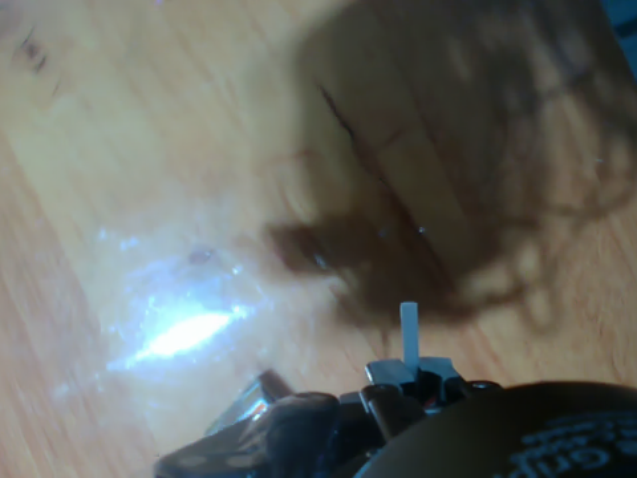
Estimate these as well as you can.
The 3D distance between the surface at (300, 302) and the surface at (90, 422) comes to 17 cm.
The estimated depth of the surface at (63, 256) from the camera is 42 cm.
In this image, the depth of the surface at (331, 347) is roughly 44 cm.
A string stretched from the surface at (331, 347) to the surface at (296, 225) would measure 9 cm.
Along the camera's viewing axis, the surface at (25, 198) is 41 cm out.
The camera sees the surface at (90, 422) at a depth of 42 cm.
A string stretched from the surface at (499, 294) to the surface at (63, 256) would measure 32 cm.
